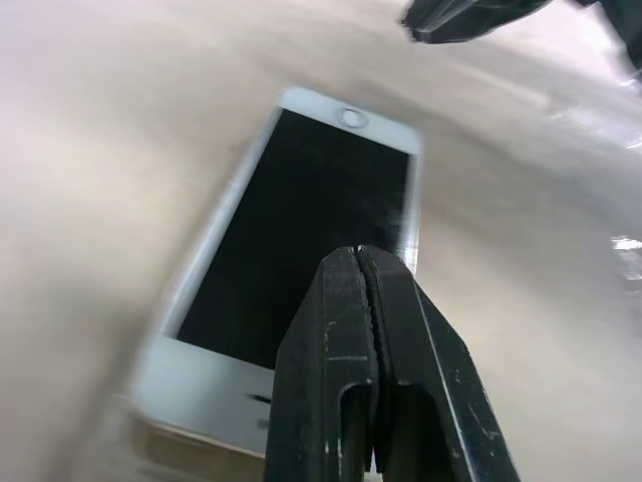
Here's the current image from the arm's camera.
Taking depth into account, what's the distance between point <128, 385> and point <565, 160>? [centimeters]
20.1cm.
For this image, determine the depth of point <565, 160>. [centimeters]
18.7cm.
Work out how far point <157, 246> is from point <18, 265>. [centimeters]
3.2cm.
